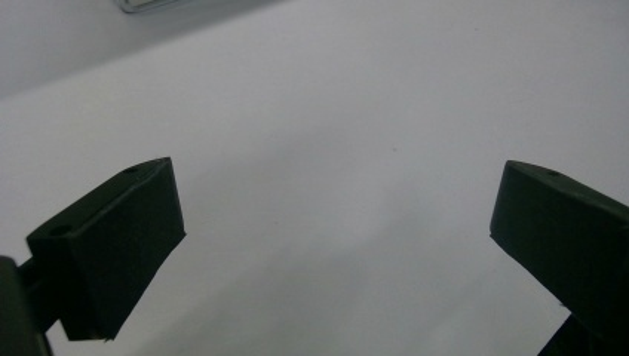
(1) What is the depth value of pixel [263, 37] (millimeters)?
Solution: Around 221 mm.
(2) I want to know how far pixel [201, 123] is from the camera. Answer in millimeters.
Solution: Around 176 mm.
(3) Less than 60 mm from the camera: is that where pixel [206, 245] is? Reply YES or NO.
Solution: NO.
